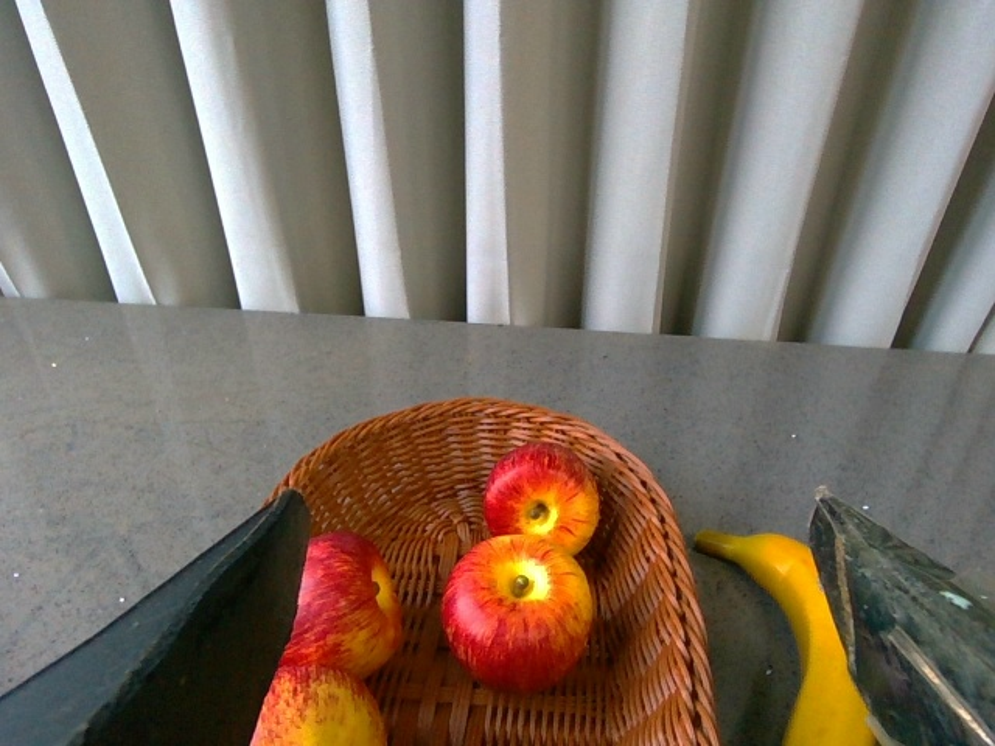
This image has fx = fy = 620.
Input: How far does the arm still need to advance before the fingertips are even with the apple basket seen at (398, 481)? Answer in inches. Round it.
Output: 10 inches.
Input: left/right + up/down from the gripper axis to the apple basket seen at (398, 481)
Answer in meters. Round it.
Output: 0.08 meters to the left and 0.20 meters down.
